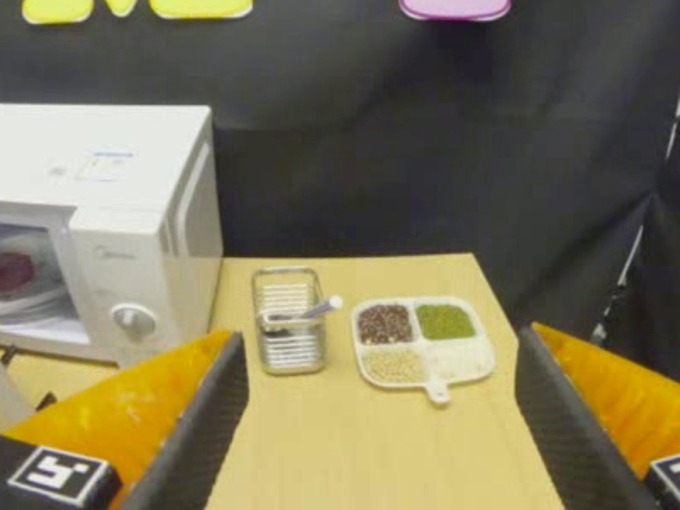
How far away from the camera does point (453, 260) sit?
0.82 m

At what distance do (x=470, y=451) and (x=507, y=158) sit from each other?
1.856 feet

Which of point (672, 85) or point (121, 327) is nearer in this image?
point (121, 327)

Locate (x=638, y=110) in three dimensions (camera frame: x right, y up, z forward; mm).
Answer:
(531, 263, 827)

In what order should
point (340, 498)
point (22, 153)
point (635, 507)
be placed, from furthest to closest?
point (22, 153)
point (340, 498)
point (635, 507)

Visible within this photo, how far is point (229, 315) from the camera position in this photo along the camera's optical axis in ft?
2.27

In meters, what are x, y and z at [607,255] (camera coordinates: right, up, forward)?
(0.544, -0.024, 1.026)

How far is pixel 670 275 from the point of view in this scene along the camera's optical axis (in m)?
0.93

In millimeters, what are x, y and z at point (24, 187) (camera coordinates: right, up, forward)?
(-300, 56, 453)

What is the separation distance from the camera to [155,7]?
680mm

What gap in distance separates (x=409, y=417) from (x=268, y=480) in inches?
6.45

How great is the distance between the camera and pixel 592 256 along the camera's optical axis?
3.357ft

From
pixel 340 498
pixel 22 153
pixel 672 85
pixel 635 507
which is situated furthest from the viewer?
pixel 672 85

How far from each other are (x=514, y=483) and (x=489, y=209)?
583 mm

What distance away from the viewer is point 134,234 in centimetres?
42.7

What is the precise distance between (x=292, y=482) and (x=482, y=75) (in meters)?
0.69

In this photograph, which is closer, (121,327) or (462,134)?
(121,327)

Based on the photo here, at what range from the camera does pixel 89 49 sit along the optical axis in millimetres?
697

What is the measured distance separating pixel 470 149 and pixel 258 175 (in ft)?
1.14

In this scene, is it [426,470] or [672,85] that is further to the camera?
[672,85]

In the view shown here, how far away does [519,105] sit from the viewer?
0.81 metres

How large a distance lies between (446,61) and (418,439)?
600mm

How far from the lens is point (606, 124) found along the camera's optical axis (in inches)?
33.06
